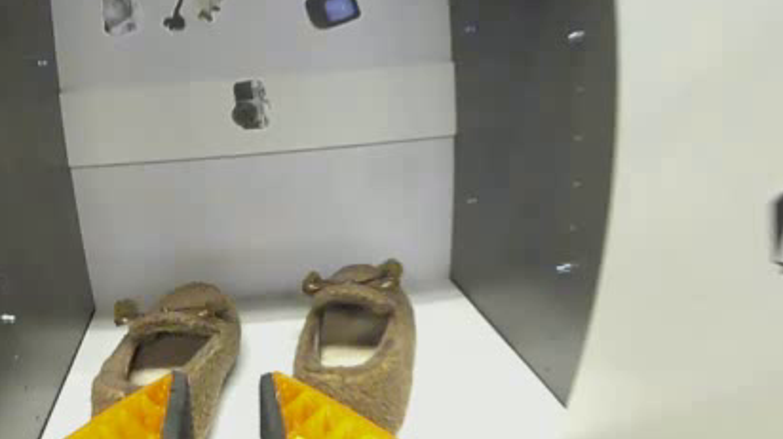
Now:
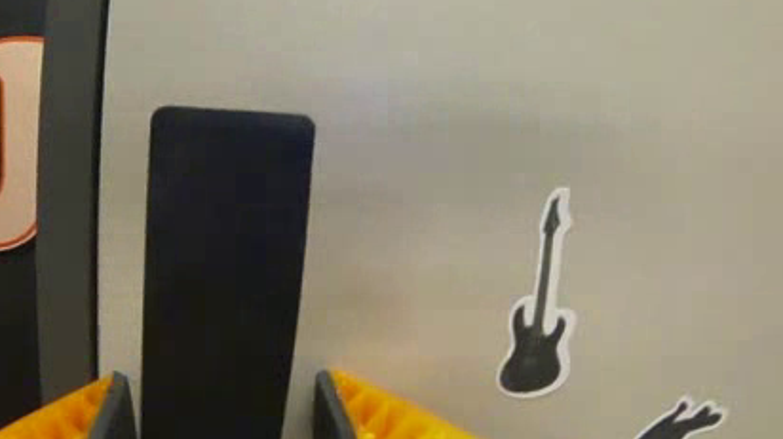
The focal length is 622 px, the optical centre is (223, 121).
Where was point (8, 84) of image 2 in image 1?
out of view
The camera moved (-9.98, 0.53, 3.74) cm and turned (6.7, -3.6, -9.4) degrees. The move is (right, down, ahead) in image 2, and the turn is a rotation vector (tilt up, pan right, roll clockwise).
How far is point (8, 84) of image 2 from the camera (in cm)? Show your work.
Same point in image 1: out of view, so can't triangulate
Estimated depth ~ 76.7 cm
